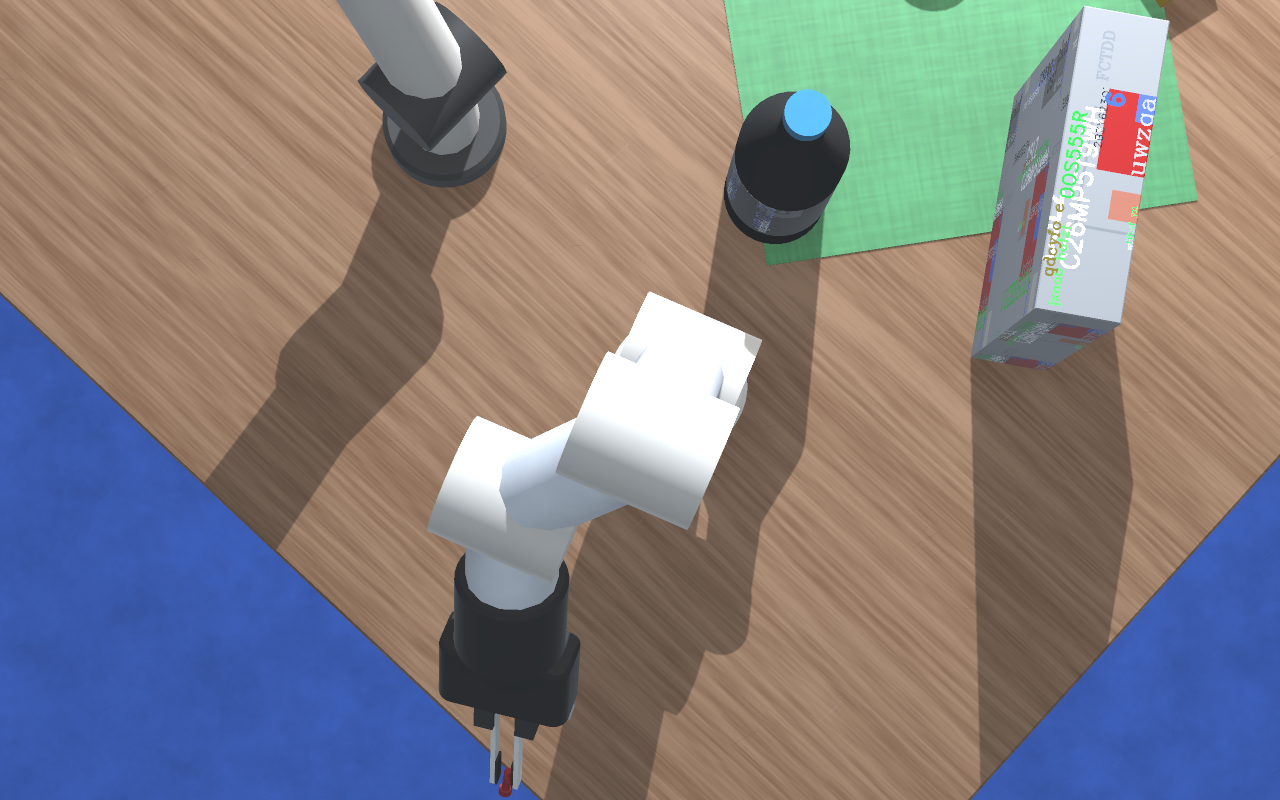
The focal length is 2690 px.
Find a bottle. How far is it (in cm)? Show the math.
Pixel: (786, 166)
Edges: (735, 148), (837, 182)
Apparent size = sqrt((837 - 735)^2 + (182 - 148)^2) = 108 px
Real size: about 7.2 cm
Depth = focal length * real size / apparent size = 2690 * 7.2 / 108 = 179.3 cm
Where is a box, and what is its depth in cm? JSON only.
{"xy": [1071, 191], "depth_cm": 171.1}
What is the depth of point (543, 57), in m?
2.00
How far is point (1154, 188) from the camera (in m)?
2.00
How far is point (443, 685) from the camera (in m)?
1.78
